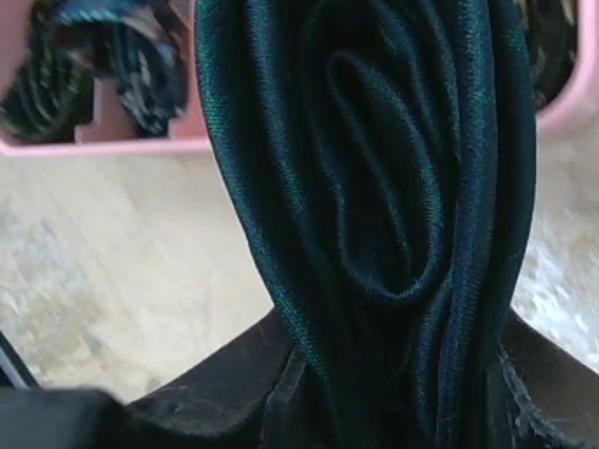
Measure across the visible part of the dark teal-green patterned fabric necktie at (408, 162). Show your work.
Real size ≈ 4.1 cm
Edge pixels: (243, 224), (532, 116)
Size in the image = √((532 - 243)² + (224 - 116)²) = 309 px
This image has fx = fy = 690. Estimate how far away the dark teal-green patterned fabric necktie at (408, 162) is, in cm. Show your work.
Depth = focal length · real size / size in the image = 690 · 4.1 / 309 = 9.2 cm
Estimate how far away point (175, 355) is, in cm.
39.9
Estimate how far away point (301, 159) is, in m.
0.095
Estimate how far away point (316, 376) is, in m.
0.091
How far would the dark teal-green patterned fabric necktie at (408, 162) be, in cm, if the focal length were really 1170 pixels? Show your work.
Depth = focal length · real size / size in the image = 1170 · 4.1 / 309 = 15.5 cm
